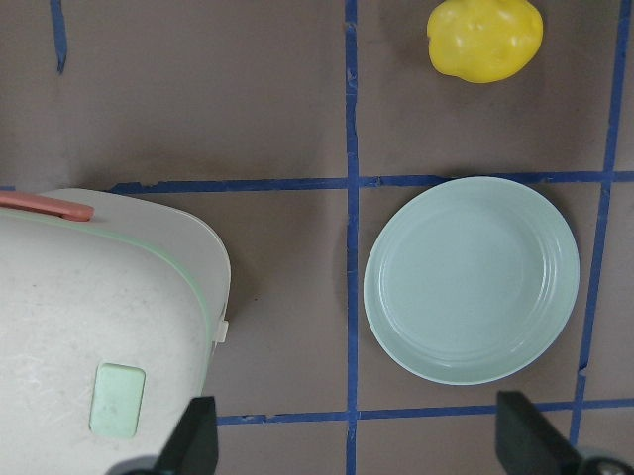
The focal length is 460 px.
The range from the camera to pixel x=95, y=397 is 25.1 cm.
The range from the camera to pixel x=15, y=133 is 39.3 cm.
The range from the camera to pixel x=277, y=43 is 38.6 cm.
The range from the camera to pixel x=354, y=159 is 41.1 cm.
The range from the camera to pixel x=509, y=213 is 41.6 cm.
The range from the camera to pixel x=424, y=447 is 48.1 cm.
